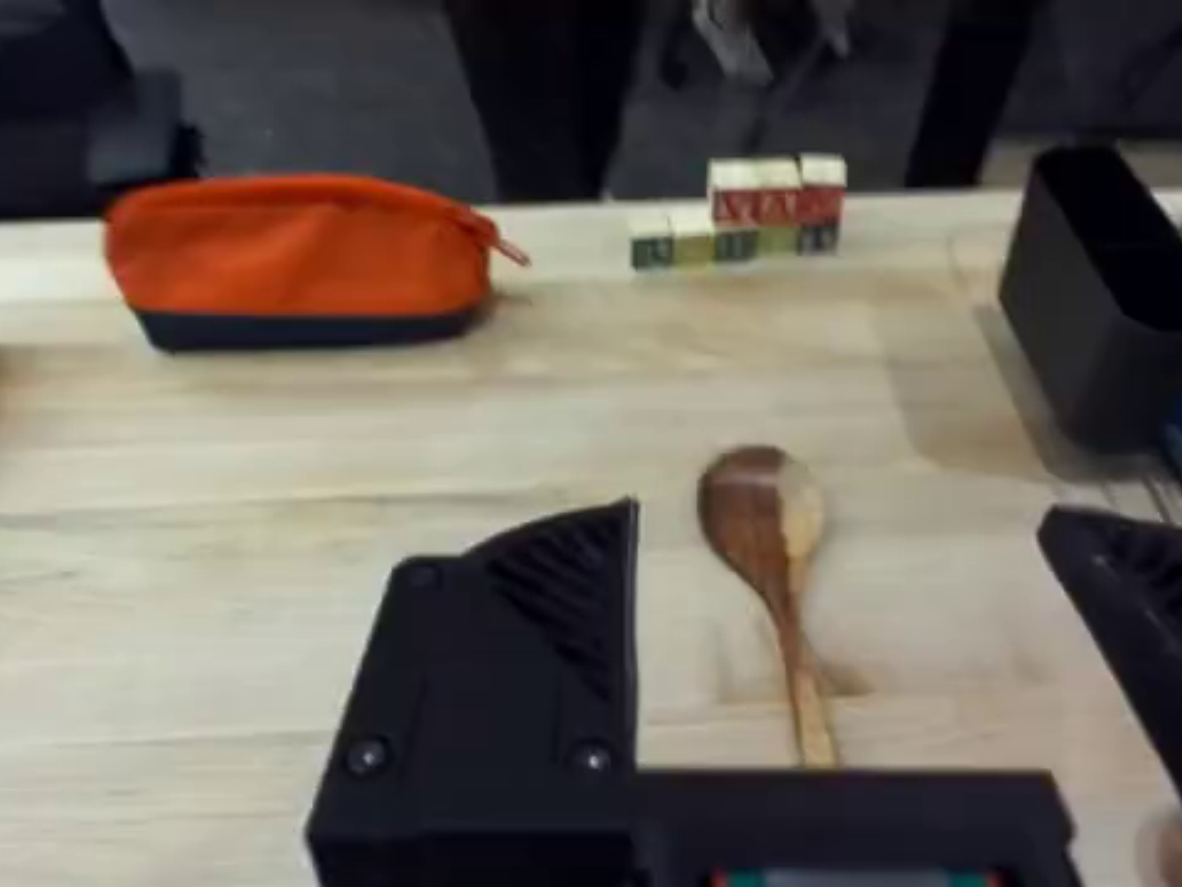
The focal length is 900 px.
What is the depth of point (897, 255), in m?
0.646
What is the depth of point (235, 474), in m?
0.522
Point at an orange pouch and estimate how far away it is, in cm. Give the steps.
Position in the image: (299, 255)
Opposite edges: (110, 269), (520, 251)
Apparent size = √((520 − 110)² + (269 − 251)²) = 410 px
Actual size ≈ 25.3 cm
Depth = focal length × actual size / apparent size = 900 × 25.3 / 410 = 55.5 cm
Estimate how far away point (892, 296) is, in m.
0.617
